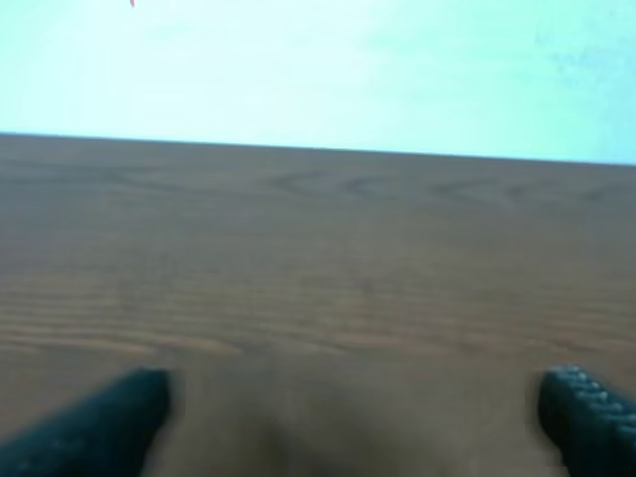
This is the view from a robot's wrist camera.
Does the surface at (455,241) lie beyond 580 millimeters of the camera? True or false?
False

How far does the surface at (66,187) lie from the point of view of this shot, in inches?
19.1 inches

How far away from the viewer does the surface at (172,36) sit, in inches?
20.4 inches

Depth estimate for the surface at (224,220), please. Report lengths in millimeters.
448 millimeters

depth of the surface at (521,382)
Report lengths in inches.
11.7 inches

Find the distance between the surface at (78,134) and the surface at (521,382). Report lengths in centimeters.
59.7 centimeters

